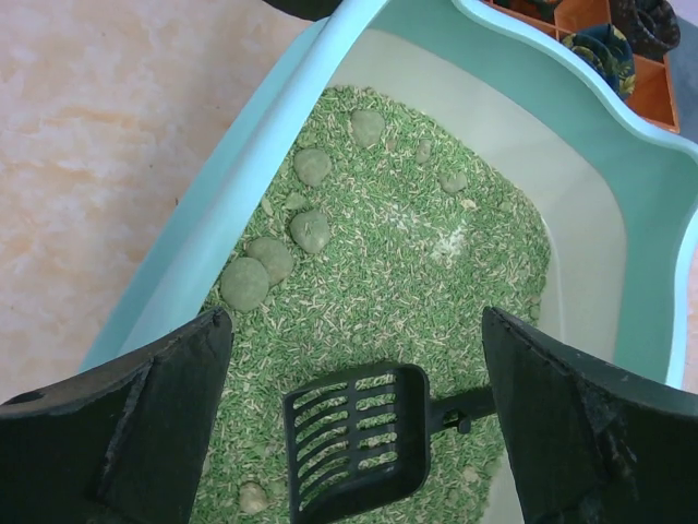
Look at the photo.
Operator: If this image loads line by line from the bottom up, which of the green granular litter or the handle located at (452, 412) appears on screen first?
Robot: the handle
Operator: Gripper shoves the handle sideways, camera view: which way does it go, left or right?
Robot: right
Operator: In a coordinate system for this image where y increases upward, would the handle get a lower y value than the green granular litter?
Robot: yes
